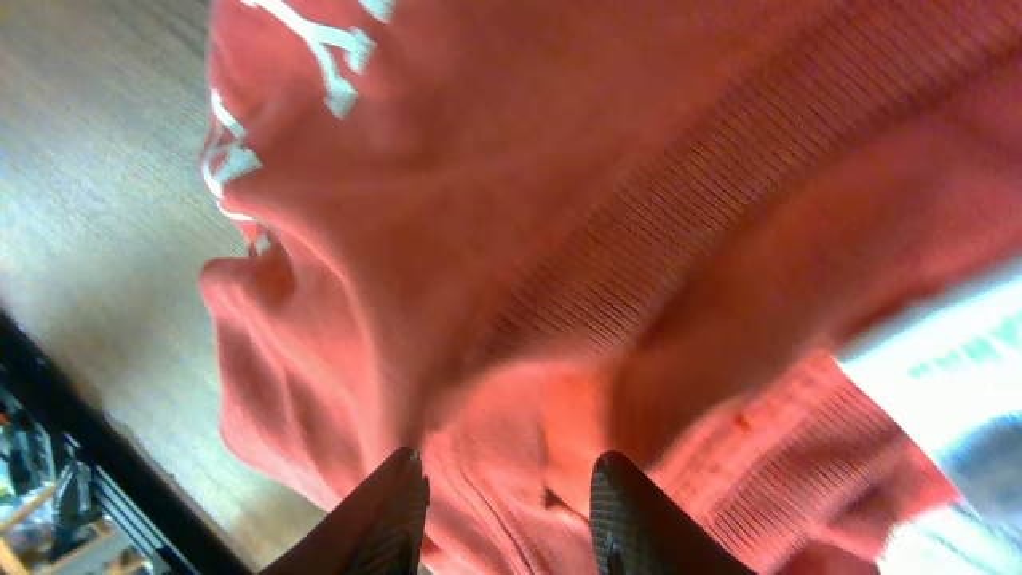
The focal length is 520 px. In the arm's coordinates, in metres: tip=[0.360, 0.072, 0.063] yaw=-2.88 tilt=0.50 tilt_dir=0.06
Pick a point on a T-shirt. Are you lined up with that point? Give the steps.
T-shirt: at (586, 205)
Where the gripper would land: (561, 407)
Error right in the image: about 0.002 m
Error up in the image: about 0.046 m
Image right, in the arm's axes = (cos(yaw), sin(yaw)) = (cos(-2.88), sin(-2.88)) = (-0.966, -0.259)
Image up, in the arm's axes = (-sin(yaw), cos(yaw)) = (0.259, -0.966)
Move = error right * image right + error up * image up = 0.002 * (-0.966, -0.259) + 0.046 * (0.259, -0.966) = (0.010, -0.045) m
Goal = tip + move = (0.360, 0.072) + (0.010, -0.045) = (0.370, 0.027) m
Distance to move = sqrt(0.010^2 + (-0.045)^2) = 0.046 m
Lined up (within 0.02 m)? 0.046 >= 0.02, so no
